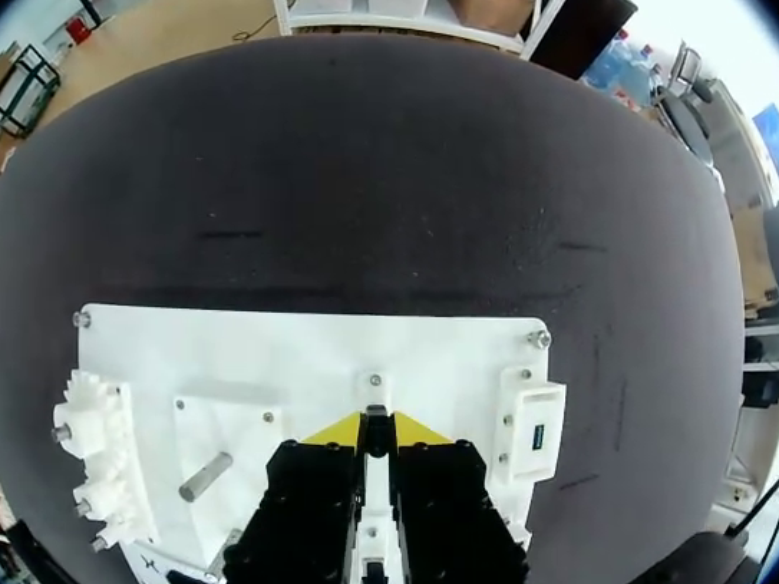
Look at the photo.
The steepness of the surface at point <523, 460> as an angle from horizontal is 6°.
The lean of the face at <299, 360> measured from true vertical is 90°.
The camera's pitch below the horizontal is 80°.
